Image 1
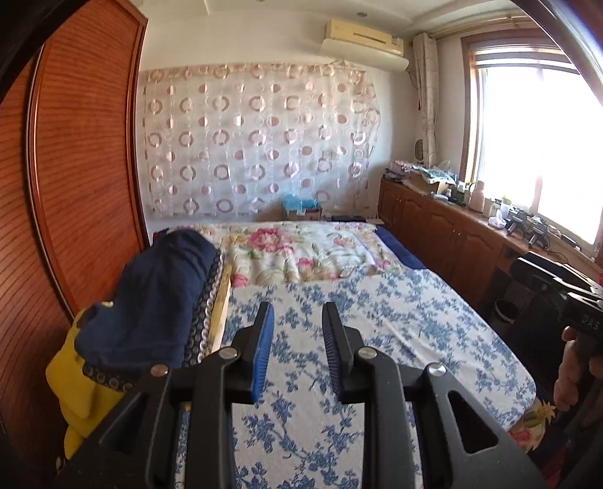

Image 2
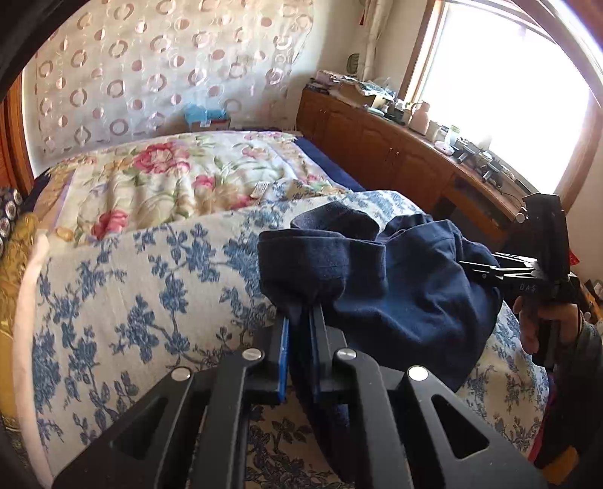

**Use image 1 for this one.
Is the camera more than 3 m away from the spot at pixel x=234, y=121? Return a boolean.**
false

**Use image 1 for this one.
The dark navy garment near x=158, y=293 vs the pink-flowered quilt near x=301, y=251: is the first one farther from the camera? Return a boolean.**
false

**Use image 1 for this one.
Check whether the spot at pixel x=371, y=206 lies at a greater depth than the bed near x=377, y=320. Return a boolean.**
true

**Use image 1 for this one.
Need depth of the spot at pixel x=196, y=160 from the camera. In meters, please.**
1.77 m

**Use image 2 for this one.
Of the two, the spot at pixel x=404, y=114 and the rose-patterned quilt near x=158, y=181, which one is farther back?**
the spot at pixel x=404, y=114

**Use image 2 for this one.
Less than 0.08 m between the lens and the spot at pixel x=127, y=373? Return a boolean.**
false

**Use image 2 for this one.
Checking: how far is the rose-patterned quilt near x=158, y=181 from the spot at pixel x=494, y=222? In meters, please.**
1.46 m

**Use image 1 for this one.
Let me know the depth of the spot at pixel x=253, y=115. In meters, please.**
1.71 m

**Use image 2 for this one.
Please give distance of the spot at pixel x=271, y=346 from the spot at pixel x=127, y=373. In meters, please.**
0.12 m

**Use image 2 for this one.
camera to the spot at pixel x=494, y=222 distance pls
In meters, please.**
0.84 m

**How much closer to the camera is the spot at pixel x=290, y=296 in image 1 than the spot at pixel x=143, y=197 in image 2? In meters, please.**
0.12 m

